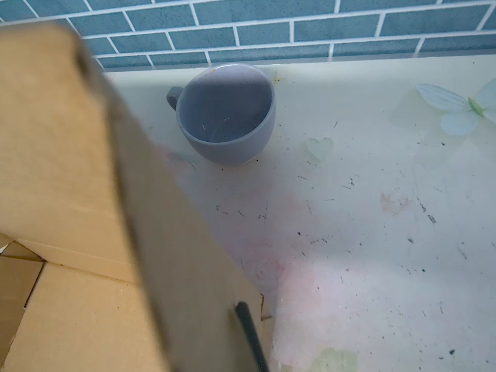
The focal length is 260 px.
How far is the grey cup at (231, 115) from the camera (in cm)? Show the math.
True span ~ 12.6 cm
Edges: (207, 69), (253, 157)
Apparent span = sqrt((253 - 207)**2 + (157 - 69)**2) = 99 px
Distance from the camera = focal length * true span / apparent span = 260 * 12.6 / 99 = 33.1 cm
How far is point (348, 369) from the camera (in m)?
0.223
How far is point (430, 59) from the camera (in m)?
0.372
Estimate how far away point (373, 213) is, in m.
0.283
